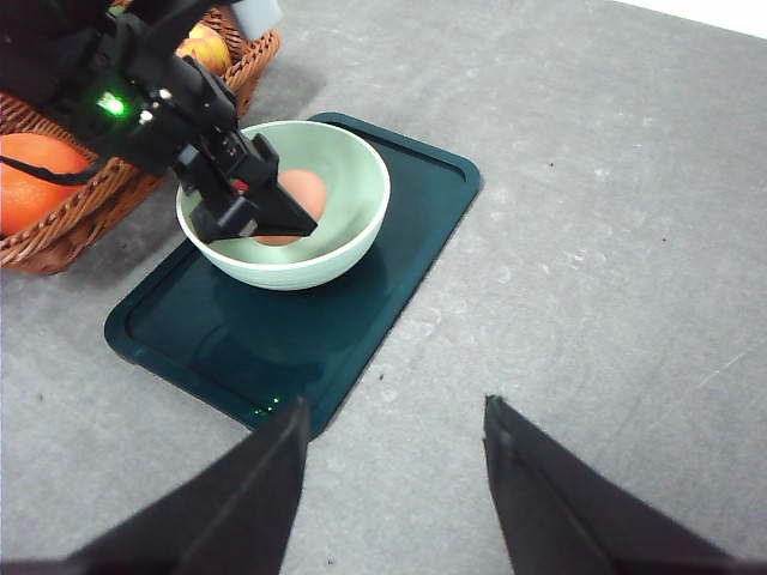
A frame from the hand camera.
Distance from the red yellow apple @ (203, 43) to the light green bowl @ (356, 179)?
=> 0.171 m.
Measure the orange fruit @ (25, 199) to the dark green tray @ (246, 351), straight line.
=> 0.169 m.
